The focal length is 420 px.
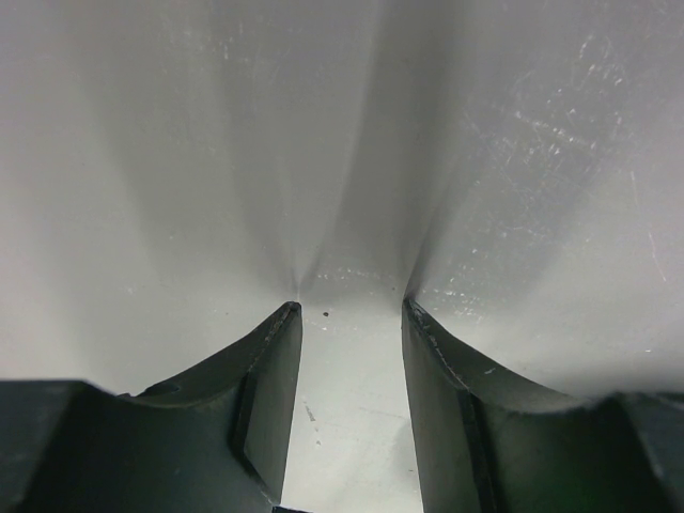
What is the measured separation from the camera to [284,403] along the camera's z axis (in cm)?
11.5

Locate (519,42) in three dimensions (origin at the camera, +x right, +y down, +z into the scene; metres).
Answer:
(0.036, -0.045, 0.087)

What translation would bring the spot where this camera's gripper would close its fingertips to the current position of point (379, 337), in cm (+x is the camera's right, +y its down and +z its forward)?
(1.2, 1.2, 1.5)

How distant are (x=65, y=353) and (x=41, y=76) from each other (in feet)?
0.504

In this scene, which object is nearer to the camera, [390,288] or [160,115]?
[160,115]

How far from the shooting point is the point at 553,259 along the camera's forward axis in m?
0.126

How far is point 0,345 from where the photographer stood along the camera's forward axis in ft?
0.699

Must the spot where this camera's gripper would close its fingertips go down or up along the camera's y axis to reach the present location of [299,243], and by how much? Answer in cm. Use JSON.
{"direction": "up", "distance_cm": 2.4}

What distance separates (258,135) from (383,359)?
106 mm

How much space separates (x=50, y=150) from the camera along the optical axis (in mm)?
123

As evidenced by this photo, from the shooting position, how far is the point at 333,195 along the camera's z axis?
0.396 ft

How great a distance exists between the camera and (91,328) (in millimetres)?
190

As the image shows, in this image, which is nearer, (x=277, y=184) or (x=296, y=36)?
(x=296, y=36)

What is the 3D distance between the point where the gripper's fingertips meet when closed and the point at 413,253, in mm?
33

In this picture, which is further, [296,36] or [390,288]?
[390,288]

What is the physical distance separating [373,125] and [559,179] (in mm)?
50

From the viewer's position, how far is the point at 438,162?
10.9 cm

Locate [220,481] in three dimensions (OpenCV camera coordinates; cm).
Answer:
(-2.0, 3.6, 6.7)

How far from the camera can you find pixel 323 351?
0.176 m

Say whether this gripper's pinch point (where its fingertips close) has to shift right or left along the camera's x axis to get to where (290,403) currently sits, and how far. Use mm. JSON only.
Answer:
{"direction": "left", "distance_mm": 18}

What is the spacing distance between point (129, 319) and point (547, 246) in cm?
16.7

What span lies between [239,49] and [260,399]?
79mm

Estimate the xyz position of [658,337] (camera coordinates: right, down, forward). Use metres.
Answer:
(0.108, 0.028, 0.142)

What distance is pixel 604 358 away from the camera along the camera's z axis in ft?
0.506

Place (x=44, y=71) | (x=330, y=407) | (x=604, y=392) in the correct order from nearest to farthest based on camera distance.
(x=44, y=71) → (x=604, y=392) → (x=330, y=407)

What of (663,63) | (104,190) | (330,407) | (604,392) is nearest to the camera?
(663,63)

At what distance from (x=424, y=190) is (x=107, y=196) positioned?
10.0 cm
